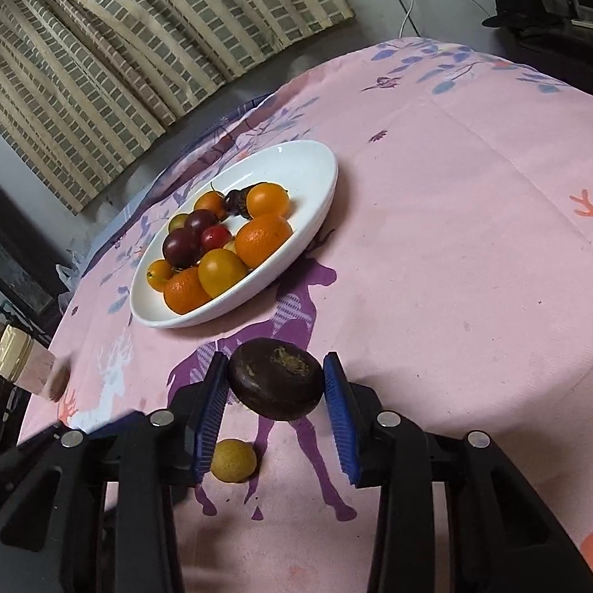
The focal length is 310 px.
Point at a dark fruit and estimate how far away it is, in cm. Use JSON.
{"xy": [273, 376], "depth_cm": 10.8}
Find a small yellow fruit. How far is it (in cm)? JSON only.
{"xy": [234, 462], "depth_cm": 14.2}
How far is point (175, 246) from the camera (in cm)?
28.2
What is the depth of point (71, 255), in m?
1.503
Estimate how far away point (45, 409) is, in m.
0.370
